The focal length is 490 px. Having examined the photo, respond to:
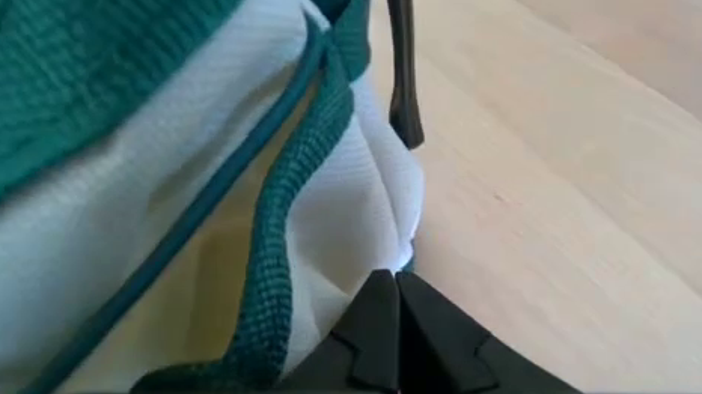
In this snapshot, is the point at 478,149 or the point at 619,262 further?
the point at 478,149

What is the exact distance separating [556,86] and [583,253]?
6.8 cm

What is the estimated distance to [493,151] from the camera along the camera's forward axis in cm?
17.5

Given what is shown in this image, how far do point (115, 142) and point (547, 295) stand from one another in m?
0.123

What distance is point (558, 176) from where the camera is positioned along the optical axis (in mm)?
163

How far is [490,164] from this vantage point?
0.173m

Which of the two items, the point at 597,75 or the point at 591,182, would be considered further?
the point at 597,75

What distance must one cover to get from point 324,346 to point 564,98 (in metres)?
0.148

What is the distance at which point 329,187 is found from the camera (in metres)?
0.111

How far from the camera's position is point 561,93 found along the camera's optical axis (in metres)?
0.180

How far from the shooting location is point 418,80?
0.659 ft

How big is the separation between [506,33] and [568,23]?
0.079 feet

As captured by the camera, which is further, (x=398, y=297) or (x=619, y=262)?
(x=619, y=262)

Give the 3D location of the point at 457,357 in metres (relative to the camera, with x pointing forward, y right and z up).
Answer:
(0.067, 0.015, -0.022)

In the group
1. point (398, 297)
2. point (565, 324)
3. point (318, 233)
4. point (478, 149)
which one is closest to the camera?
point (398, 297)

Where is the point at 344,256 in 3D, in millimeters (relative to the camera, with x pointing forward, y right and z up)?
(119, -2, -15)

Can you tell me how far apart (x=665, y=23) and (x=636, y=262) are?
0.100m

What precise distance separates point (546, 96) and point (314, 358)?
150 mm

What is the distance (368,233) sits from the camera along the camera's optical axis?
0.401 ft

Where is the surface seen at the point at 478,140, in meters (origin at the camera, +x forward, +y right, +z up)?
(0.179, 0.046, 0.021)

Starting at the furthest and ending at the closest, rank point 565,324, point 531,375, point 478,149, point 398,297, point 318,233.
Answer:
point 478,149 → point 565,324 → point 318,233 → point 398,297 → point 531,375

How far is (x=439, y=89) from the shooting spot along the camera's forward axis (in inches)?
7.71

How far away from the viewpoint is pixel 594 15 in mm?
195
